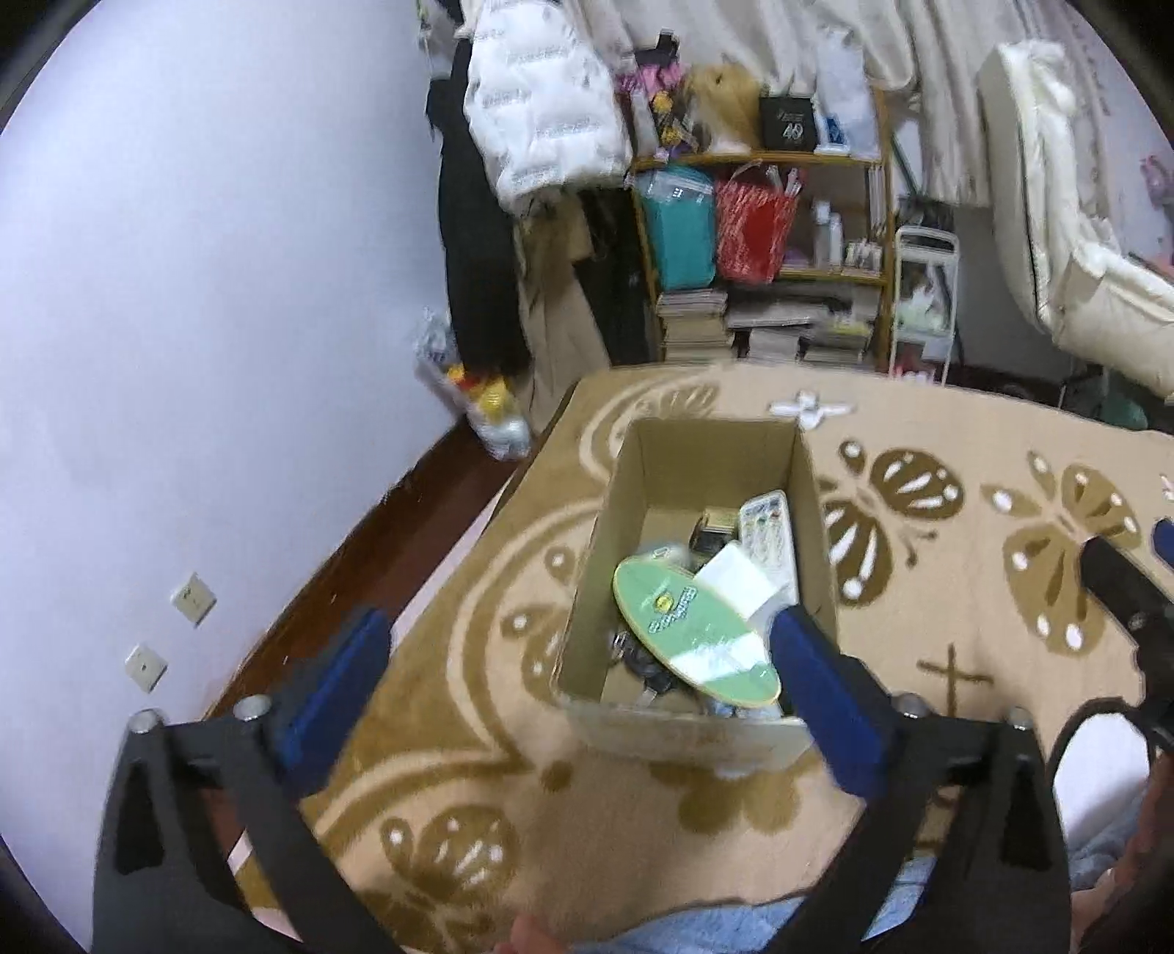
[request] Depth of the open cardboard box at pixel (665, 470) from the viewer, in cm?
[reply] Roughly 40.5 cm from the viewpoint.
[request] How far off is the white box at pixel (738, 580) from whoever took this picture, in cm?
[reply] It's 29.0 cm away.
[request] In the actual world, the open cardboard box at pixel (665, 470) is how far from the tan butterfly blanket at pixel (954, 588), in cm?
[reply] Close to 29.9 cm.
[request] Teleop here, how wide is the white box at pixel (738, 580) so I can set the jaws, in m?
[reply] Something like 0.034 m.
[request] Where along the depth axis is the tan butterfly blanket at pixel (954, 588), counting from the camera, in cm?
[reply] The depth is 29.1 cm.
